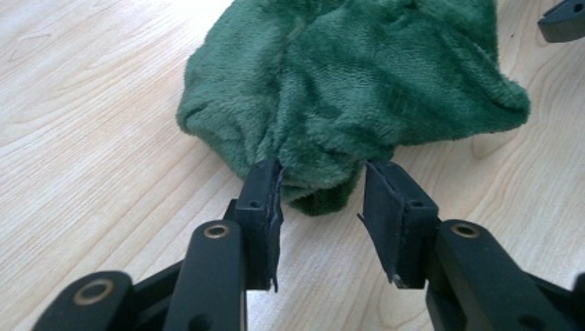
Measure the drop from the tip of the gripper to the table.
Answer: To bring its tips level with the table, the hand must descend 0.041m.
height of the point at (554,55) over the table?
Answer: Measured up from the table, the point at (554,55) is at 0.000m.
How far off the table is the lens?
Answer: The lens's height over the table is 0.149m.
